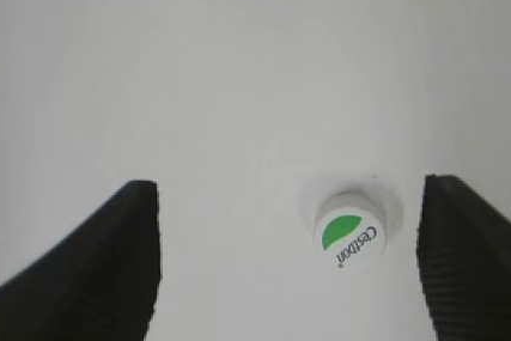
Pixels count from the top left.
From this vantage point, how far off is the white cap? Round it. Answer: 0.26 m
Width of the white cap please. Round it. Answer: 0.03 m
